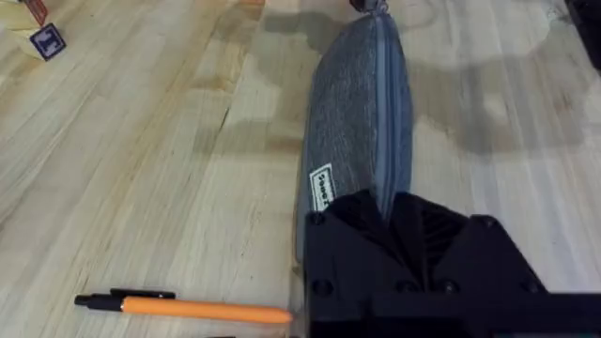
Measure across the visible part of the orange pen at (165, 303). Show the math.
Actual size: about 14.3 cm
Endpoints: (76, 297), (289, 313)
Apparent size = sqrt((289 - 76)^2 + (313 - 297)^2) = 214 px
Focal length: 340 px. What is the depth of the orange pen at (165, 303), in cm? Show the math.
Distance = focal length * actual size / apparent size = 340 * 14.3 / 214 = 22.7 cm
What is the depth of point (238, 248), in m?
0.258
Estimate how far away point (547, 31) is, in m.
0.410
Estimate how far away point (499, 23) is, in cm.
41.5
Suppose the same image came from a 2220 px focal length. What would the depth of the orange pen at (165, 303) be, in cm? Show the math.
Distance = focal length * actual size / apparent size = 2220 * 14.3 / 214 = 148.3 cm
